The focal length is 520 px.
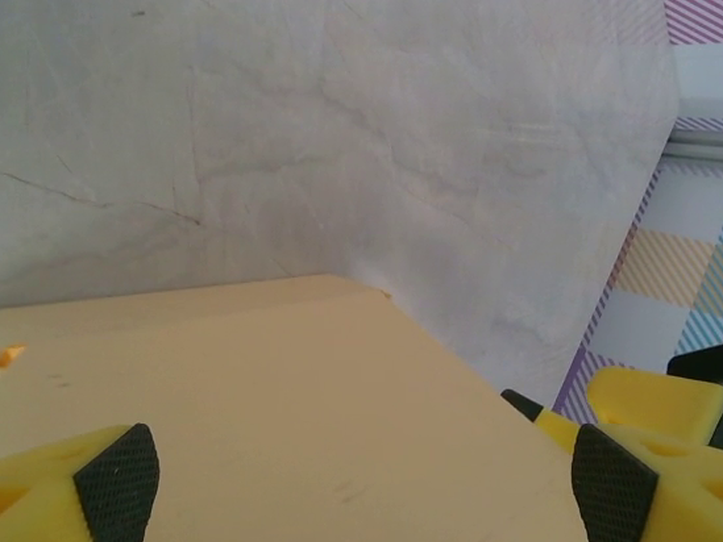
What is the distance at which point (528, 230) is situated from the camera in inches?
16.29

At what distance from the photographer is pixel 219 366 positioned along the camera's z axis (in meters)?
0.163

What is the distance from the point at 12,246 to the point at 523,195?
13.05 inches

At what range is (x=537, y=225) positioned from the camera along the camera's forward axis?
1.387ft

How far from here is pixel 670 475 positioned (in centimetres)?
6.9

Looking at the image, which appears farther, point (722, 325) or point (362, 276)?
point (722, 325)

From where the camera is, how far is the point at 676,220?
647 millimetres

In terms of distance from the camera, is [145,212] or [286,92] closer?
[145,212]

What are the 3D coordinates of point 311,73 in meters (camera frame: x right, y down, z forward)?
(-0.022, -0.087, 0.224)

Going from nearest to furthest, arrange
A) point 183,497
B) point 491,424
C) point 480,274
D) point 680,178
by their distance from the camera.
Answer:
point 183,497 → point 491,424 → point 480,274 → point 680,178

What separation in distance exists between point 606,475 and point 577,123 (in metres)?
0.403

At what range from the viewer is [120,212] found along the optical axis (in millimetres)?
182

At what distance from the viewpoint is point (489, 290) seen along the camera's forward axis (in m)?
0.391

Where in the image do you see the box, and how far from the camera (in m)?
(273, 415), 0.149 m

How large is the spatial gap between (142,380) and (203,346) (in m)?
0.026

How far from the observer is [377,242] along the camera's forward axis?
28.5 centimetres

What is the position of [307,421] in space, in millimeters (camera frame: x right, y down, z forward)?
(-16, 44, 151)

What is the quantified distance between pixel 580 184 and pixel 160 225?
387 mm
